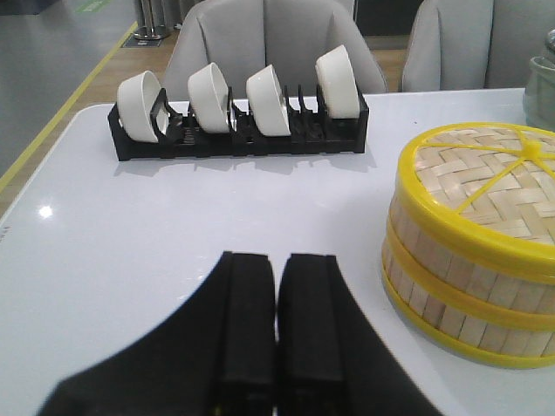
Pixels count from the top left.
Give the depth of the surface at 396,260 relative to the camera.
Answer: approx. 43.7 centimeters
How far does the rack located at 241,143 lie from the point of view of this shot?
Answer: approx. 68.6 centimeters
Guess how far the surface at 299,13 is from the lens.
Answer: approx. 94.0 centimeters
